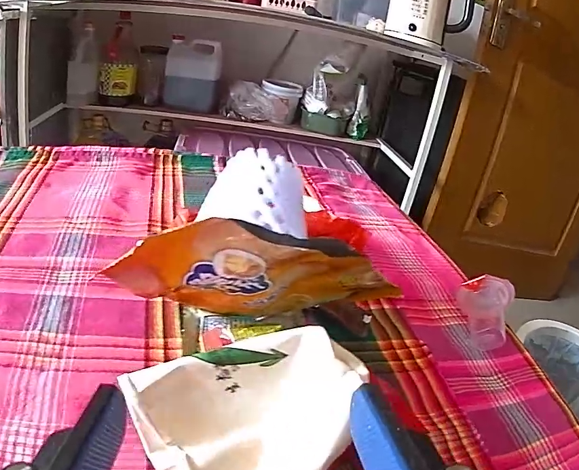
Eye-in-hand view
The spot at pixel (299, 142) and the spot at pixel (202, 145) differ in depth, and the closer of them is the spot at pixel (202, 145).
The camera depth at the spot at pixel (237, 79) is 1.285 metres.
The straight-line distance between the spot at pixel (299, 142) and the spot at pixel (485, 135) is 0.585 metres.
Measured from the camera, the farther of the spot at pixel (563, 243) and the spot at pixel (50, 350) is the spot at pixel (563, 243).
Between the spot at pixel (354, 256) and the spot at pixel (485, 135), the object deeper in the scene is the spot at pixel (485, 135).
The 3D distance between the spot at pixel (237, 79) and the spot at pixel (354, 256) comes to 1.235 metres.
